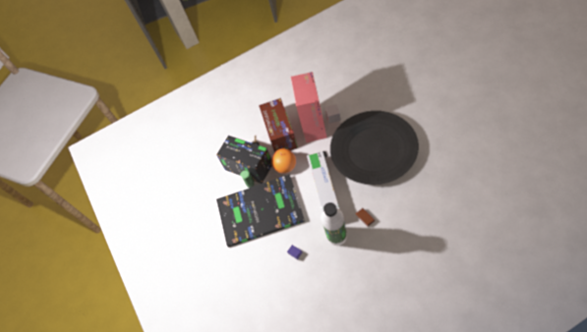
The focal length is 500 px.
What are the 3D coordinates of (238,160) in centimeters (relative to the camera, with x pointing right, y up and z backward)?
(-14.1, 1.4, -130.0)

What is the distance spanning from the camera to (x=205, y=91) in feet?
5.092

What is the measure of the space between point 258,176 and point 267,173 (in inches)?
2.05

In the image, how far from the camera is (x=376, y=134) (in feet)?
4.474

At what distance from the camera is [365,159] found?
52.29 inches

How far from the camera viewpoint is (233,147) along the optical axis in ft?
4.342

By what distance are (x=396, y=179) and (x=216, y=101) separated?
0.599 metres

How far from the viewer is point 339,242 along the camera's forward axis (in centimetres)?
120.4

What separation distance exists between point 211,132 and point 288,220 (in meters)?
0.383

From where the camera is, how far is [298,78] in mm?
1297

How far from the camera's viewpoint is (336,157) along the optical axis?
1333mm

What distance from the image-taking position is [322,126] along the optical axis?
4.389 feet

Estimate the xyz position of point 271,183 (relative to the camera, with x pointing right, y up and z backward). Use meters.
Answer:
(-0.057, -0.046, -1.329)

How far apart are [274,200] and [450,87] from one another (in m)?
0.590

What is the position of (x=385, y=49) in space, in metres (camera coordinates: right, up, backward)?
(0.279, 0.351, -1.517)

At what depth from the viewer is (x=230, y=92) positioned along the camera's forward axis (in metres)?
1.533
